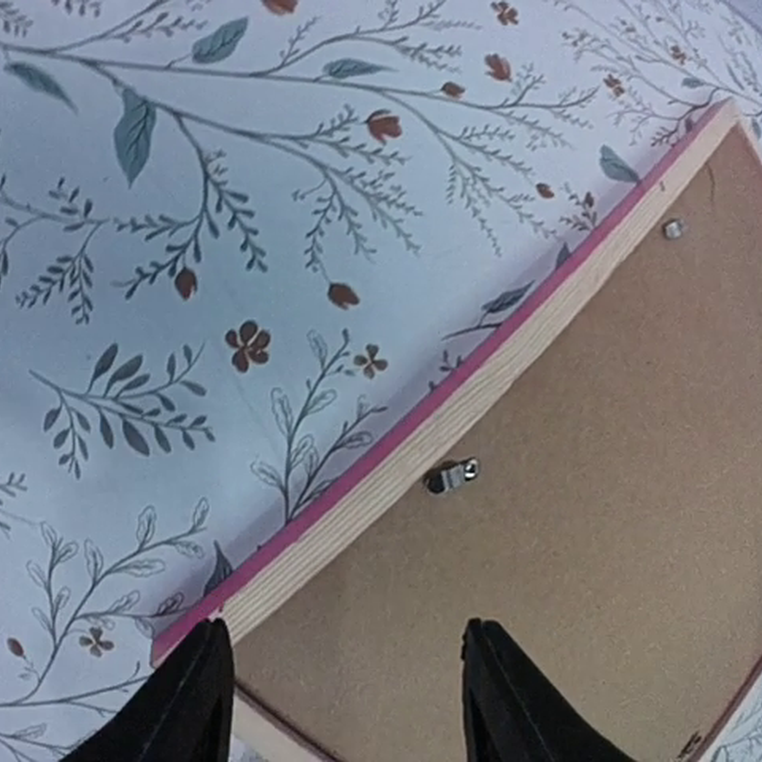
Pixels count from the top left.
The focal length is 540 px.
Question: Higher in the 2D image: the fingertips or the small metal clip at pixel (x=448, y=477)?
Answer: the small metal clip at pixel (x=448, y=477)

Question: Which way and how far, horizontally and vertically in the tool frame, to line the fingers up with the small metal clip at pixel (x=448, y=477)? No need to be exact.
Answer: right: 0.04 m, down: 0.03 m

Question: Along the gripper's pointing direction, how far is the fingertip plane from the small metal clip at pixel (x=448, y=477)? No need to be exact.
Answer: about 0.09 m

